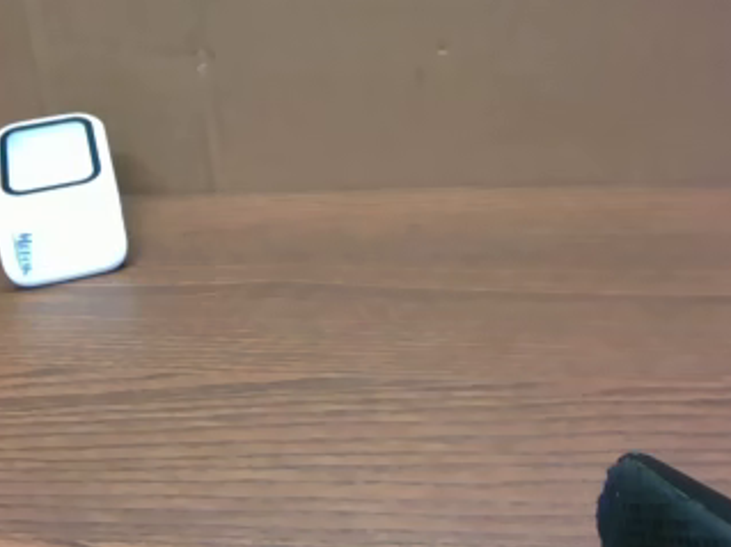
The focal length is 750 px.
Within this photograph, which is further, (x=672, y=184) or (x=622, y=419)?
(x=672, y=184)

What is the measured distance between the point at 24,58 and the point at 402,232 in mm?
357

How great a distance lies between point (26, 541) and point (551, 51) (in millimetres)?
482

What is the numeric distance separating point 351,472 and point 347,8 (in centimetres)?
36.5

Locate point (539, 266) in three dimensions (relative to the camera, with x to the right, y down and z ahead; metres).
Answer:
(0.112, -0.006, 0.517)

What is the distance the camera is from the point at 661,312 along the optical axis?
0.466m

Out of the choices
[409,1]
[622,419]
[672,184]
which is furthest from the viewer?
[672,184]

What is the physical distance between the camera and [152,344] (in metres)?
0.443

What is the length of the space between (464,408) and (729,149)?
0.354m

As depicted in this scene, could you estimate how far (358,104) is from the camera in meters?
0.604

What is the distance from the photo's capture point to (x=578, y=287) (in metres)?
0.493

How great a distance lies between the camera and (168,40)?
58.3 centimetres

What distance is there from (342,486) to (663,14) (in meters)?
0.420

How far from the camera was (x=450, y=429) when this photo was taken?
1.246 feet

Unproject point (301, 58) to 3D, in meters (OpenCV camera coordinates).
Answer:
(-0.052, -0.173, 0.587)

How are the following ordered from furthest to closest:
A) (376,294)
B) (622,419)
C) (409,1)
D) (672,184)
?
(672,184)
(409,1)
(376,294)
(622,419)

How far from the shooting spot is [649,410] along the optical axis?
0.392 m

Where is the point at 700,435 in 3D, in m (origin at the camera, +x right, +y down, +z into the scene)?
(0.151, 0.074, 0.376)

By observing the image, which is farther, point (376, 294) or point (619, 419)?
point (376, 294)

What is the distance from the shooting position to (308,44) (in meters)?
0.581

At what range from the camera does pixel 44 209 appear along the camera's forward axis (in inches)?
19.17

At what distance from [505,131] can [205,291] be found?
27.7cm

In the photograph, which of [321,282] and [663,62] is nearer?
[321,282]
